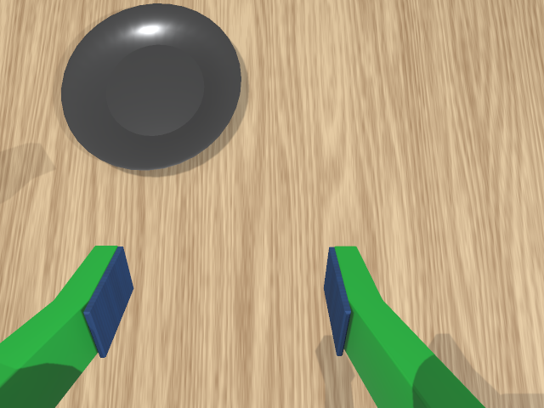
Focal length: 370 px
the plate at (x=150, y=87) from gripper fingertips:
0.272 metres
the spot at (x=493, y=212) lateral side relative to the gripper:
right
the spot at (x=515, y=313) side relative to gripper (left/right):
right
